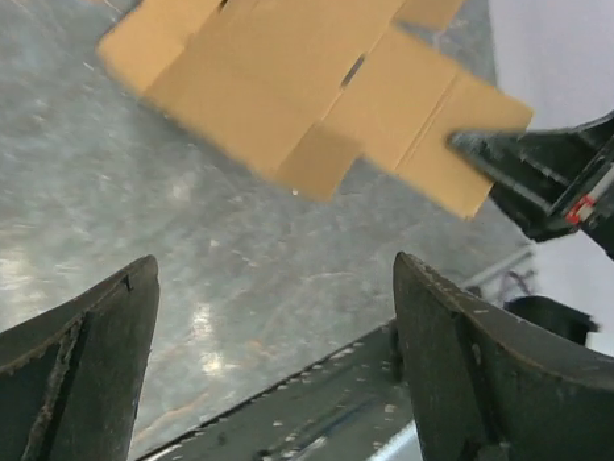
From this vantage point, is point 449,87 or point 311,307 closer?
point 449,87

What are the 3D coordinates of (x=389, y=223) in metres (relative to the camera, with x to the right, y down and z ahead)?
(0.086, -0.008, 0.548)

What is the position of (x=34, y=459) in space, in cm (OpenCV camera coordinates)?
(-3.9, 3.3, 7.4)

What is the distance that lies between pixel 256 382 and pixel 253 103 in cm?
21.5

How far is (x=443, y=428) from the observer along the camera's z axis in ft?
0.348

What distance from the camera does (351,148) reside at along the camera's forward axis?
0.342 m

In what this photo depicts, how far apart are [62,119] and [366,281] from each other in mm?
322

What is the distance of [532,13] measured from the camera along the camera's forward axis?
745mm

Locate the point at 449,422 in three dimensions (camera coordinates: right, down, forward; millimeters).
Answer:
(27, 37, 102)

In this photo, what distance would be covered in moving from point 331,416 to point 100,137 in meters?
0.312

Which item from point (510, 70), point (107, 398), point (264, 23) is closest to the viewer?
point (107, 398)

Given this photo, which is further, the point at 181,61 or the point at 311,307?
the point at 311,307

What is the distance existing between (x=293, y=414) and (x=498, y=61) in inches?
23.96

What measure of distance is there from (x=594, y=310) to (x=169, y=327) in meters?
0.695

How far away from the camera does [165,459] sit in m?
0.347

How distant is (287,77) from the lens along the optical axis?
34.8cm

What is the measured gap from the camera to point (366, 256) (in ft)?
1.702

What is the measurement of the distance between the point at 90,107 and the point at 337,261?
10.27 inches

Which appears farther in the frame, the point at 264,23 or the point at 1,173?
the point at 264,23

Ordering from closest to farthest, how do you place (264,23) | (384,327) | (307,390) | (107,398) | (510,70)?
(107,398), (264,23), (307,390), (384,327), (510,70)

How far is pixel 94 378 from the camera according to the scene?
96mm

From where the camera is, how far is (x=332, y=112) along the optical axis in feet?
1.136

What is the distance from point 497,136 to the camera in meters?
0.351
